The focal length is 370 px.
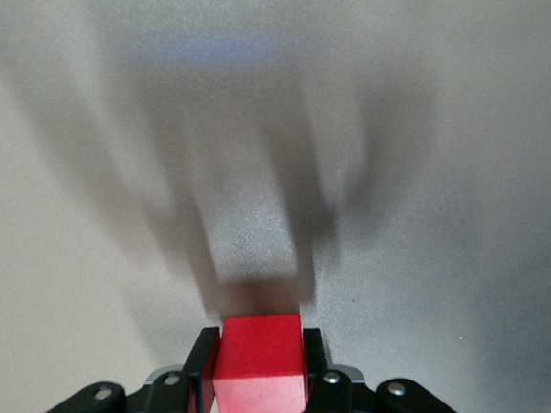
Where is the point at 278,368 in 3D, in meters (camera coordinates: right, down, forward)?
(0.001, 0.061, 0.138)

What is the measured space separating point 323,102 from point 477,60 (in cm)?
5.5

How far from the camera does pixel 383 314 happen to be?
173 millimetres

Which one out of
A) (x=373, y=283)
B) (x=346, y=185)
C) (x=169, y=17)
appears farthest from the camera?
(x=373, y=283)

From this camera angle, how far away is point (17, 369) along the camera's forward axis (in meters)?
0.181

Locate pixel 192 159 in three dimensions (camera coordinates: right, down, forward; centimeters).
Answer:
(-3.1, -1.8, 13.8)

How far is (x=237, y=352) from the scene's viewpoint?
0.148m

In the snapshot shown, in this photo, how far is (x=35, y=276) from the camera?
159 mm

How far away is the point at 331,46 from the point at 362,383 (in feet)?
0.368

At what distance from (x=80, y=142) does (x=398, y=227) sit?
0.127 m

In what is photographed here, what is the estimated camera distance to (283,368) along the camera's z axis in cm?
13.8

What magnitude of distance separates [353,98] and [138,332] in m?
0.140

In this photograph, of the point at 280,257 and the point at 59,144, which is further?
the point at 280,257

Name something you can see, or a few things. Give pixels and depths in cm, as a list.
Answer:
- red cube (260, 376): 13.6 cm

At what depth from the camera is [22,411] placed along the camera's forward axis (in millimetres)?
194

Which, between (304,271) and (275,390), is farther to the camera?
(304,271)

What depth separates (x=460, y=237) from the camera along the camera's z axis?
0.511ft

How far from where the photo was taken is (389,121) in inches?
5.26
